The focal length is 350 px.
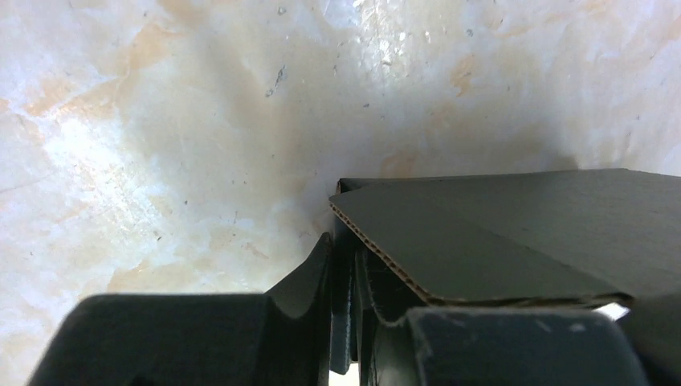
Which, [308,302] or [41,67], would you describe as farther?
[41,67]

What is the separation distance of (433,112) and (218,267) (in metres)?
0.109

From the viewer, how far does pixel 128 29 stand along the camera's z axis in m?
0.103

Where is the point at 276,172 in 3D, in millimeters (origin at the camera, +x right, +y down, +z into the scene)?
(-27, -8, 134)

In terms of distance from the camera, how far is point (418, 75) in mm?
133

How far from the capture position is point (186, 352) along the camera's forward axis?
30 mm

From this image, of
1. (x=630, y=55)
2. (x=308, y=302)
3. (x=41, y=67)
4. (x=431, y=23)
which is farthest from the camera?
(x=630, y=55)

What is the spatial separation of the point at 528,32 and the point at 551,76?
24 millimetres

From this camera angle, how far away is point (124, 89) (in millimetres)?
109

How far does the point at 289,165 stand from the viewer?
0.134 m

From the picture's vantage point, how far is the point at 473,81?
0.140m

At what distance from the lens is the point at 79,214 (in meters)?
0.121

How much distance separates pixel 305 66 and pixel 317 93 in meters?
0.010

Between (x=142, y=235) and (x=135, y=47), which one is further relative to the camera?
(x=142, y=235)

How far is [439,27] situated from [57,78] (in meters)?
0.126

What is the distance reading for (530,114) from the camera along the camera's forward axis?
0.503 feet

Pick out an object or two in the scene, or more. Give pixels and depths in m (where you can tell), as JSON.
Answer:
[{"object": "beige marbled counter", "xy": [161, 145], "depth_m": 0.119}, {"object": "matte black die-cut cardboard box", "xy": [498, 233]}]

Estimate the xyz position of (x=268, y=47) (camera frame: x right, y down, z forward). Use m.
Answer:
(-0.026, -0.048, 0.115)
